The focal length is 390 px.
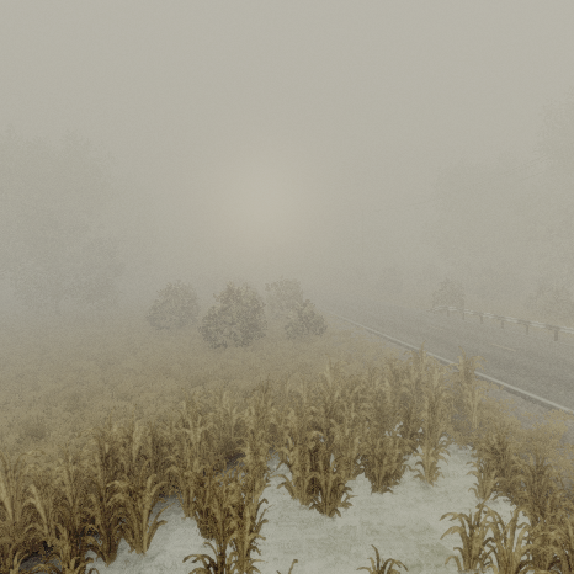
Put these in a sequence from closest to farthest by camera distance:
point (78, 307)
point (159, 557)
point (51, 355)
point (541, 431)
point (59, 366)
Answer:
point (159, 557) < point (541, 431) < point (59, 366) < point (51, 355) < point (78, 307)

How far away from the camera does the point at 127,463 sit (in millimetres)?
8506

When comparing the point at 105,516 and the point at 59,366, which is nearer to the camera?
the point at 105,516

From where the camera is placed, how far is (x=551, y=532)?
18.7 ft

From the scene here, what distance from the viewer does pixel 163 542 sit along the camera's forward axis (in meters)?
7.64

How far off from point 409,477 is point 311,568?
12.5ft

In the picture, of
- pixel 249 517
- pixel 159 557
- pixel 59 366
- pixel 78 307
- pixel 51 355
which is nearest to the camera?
pixel 249 517

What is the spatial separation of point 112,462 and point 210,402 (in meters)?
5.22

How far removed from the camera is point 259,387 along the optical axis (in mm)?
11841

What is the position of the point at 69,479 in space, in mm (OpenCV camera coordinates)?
(-4365, 3907, 7873)

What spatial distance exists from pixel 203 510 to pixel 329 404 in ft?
15.7

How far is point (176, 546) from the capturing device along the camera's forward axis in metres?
7.55

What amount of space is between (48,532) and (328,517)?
18.0ft

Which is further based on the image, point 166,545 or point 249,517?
point 166,545

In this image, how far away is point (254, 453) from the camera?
28.8 feet

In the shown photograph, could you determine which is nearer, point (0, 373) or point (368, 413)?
point (368, 413)

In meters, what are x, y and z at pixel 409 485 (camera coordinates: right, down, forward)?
(3.02, 4.92, 9.37)

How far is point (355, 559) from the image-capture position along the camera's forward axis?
7.22 metres

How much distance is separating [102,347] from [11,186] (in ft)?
72.5

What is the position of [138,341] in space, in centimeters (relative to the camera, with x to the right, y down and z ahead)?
(-922, 351, 2470)
